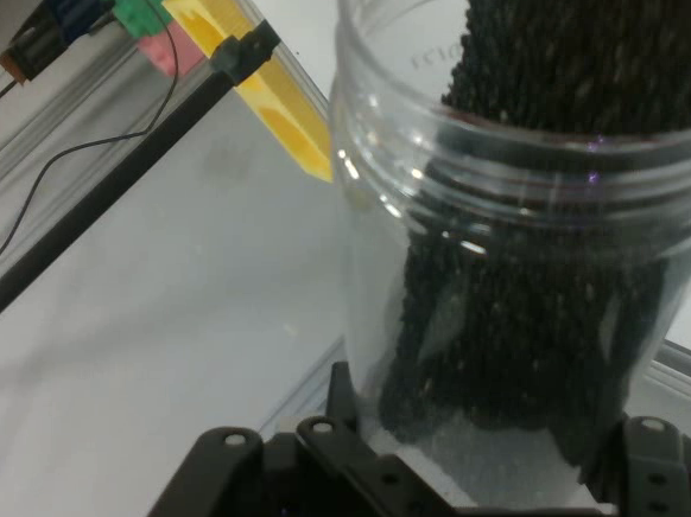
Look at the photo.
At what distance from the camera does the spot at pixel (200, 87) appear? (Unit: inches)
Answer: 25.4
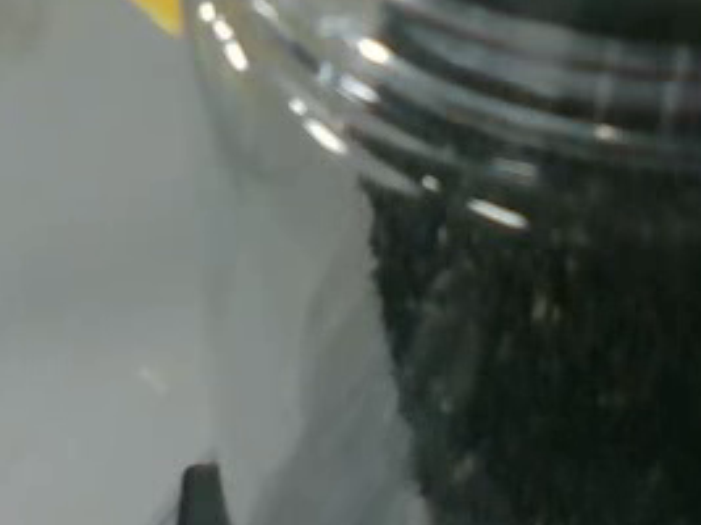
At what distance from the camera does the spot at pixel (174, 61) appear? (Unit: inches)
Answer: 53.0
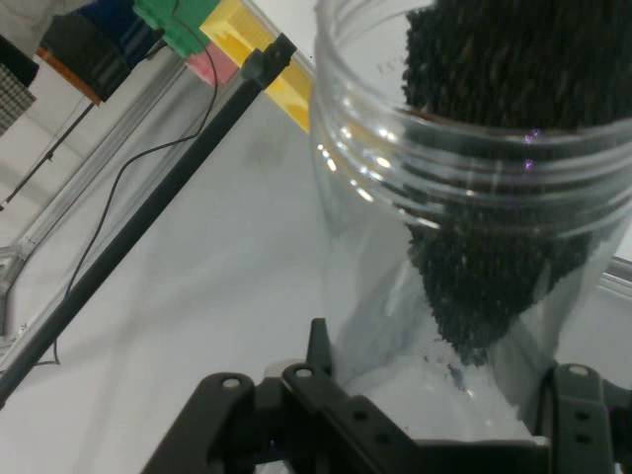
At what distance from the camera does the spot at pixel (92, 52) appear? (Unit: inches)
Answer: 91.5
